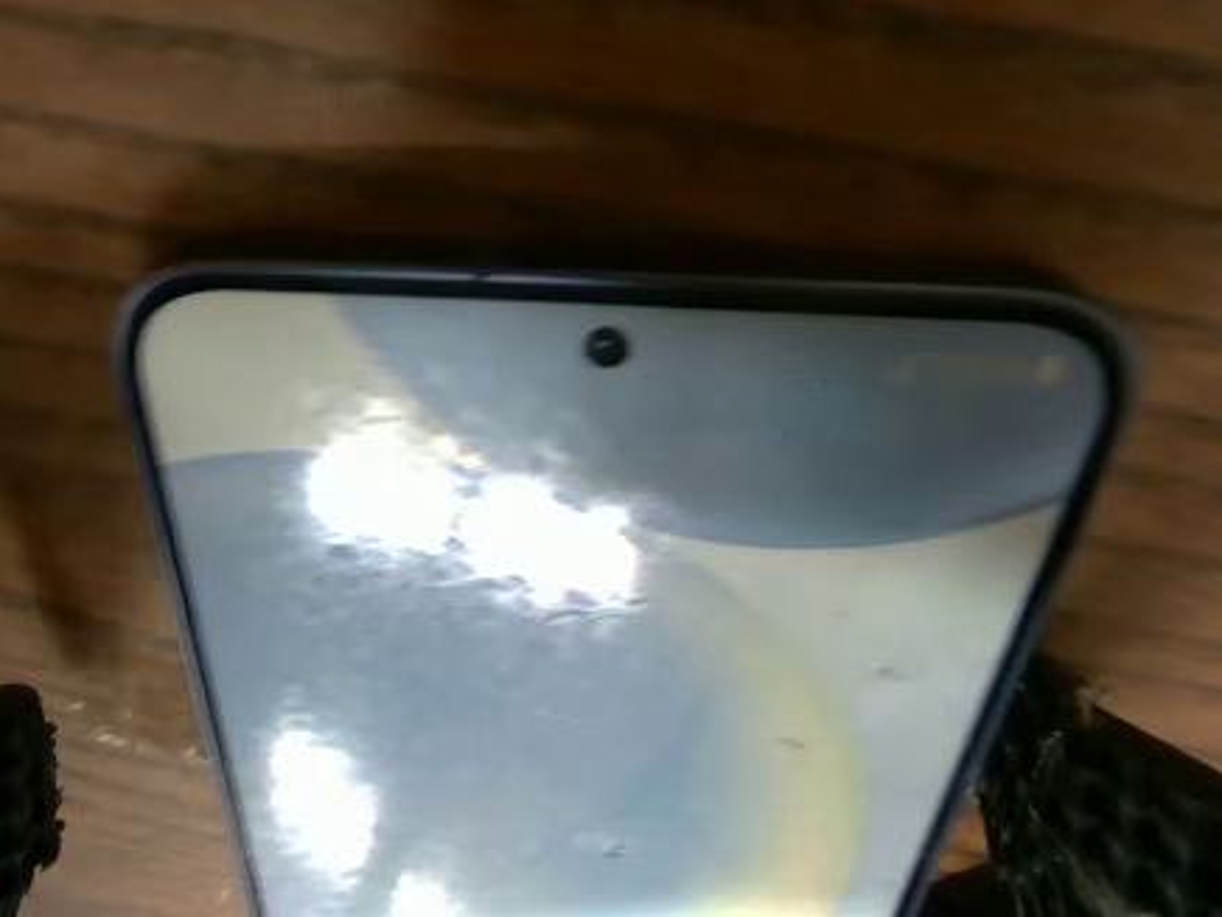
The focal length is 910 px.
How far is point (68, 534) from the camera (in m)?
0.091
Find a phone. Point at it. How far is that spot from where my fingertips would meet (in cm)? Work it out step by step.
Where the fingertips would meet: at (484, 736), depth ≈ 9.5 cm
Phone: at (618, 537), depth ≈ 7.9 cm
Forward = object depth - fingertip depth = 7.9 - 9.5 = -1.6 cm
Right of the fingertips ≈ 1.2 cm
Down from the fingertips ≈ -2.3 cm
Total distance = √(forward² + right² + down²) = √((-1.6)² + 1.2² + (-2.3)²) = 3.0 cm
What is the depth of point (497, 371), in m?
0.072
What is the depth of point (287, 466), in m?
0.078
